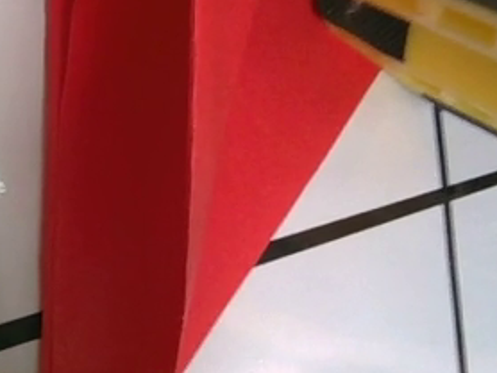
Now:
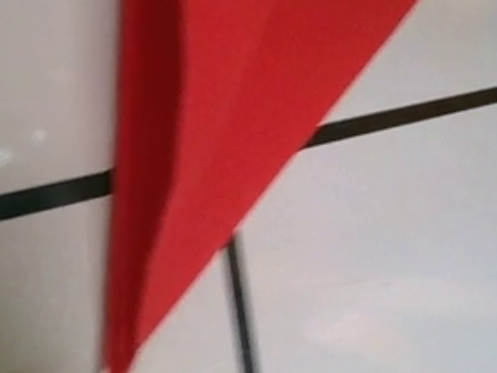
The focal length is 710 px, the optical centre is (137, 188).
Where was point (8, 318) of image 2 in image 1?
out of view
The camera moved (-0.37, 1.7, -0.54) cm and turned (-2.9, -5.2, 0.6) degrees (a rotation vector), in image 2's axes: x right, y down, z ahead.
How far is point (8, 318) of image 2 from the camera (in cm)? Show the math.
Same point in image 1: out of view, so can't triangulate
Depth by eye ≈ 10.4 cm
